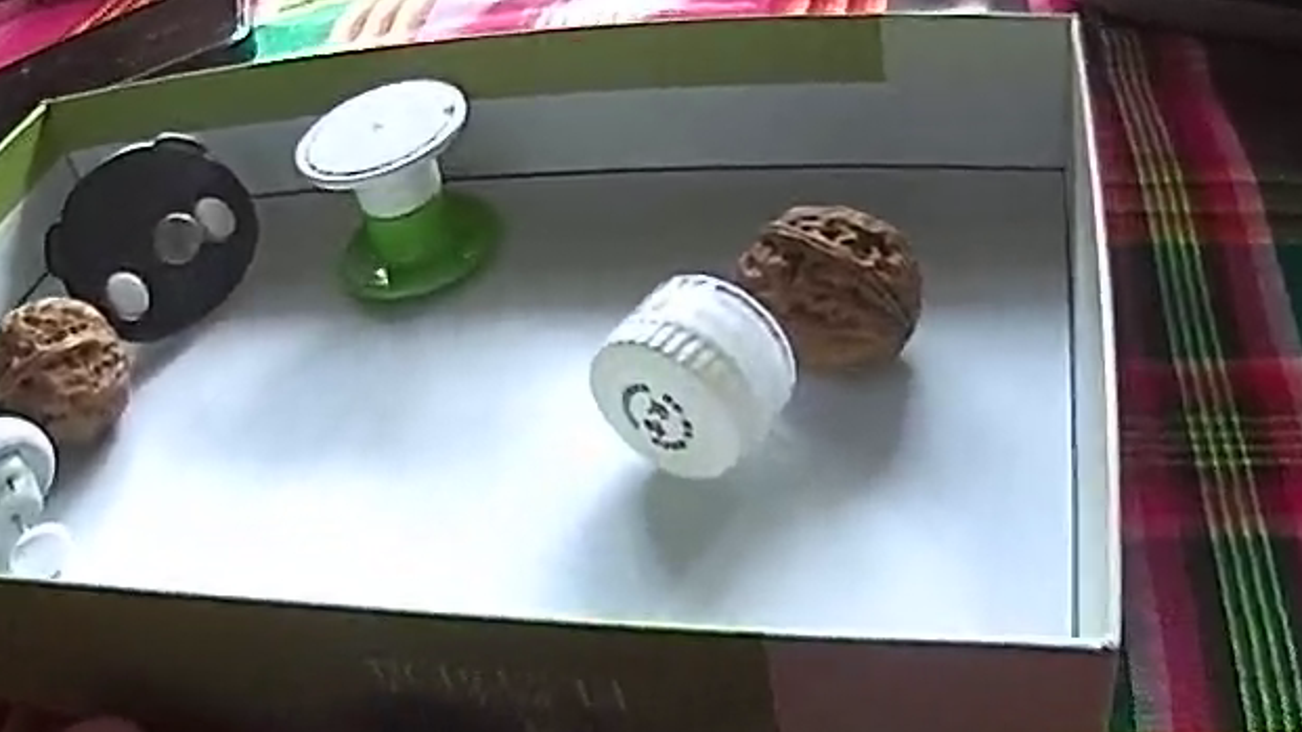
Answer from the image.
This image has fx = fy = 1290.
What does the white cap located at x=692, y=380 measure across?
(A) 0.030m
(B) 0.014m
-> (A)
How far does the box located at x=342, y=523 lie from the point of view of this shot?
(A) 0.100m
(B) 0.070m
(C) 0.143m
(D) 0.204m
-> (D)
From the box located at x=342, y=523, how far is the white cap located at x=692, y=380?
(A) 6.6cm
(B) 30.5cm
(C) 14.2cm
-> (A)
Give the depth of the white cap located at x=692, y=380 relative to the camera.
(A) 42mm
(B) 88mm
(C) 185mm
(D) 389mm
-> (C)
